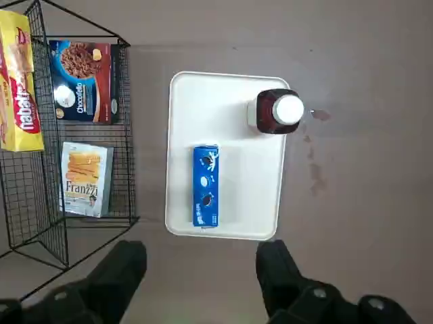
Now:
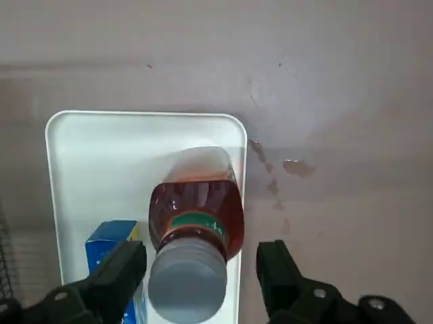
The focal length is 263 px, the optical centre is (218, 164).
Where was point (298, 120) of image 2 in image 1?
[321, 84]
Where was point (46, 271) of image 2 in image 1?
[155, 177]
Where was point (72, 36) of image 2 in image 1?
[191, 29]
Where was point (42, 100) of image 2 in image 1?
[168, 66]
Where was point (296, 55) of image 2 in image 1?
[321, 45]
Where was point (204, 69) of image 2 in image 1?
[267, 51]
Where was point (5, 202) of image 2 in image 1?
[137, 129]
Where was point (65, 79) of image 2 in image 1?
[184, 54]
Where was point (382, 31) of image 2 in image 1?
[373, 33]
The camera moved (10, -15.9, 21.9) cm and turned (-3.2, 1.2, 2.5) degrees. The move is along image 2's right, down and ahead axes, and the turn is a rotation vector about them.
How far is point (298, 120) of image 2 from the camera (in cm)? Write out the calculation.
Match in image 1: (321, 84)
Lens distortion: small
Corrected for the turn = (321, 84) rotated by (3.2, -1.2, -2.5) degrees = (313, 64)
Shift in y = 64 - 120 = -56 px
Pixels from centre = 64 - 164 = -100 px
Depth = (focal length * move down - pixels from centre * move ahead) / shift = (263 * (-15.9) - (-100) * 21.9) / (-56) = (-4181.7 - (-2190)) / (-56) = -1991.7 / (-56) = 35.6 cm
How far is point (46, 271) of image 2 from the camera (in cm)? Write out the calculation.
Match in image 1: (155, 177)
Lens distortion: small
Corrected for the turn = (155, 177) rotated by (3.2, -1.2, -2.5) degrees = (150, 165)
Shift in y = 165 - 271 = -106 px
Pixels from centre = 165 - 164 = 1 px
Depth = (focal length * move down - pixels from centre * move ahead) / shift = (263 * (-15.9) - 1 * 21.9) / (-106) = (-4181.7 - 21.9) / (-106) = -4203.6 / (-106) = 39.7 cm
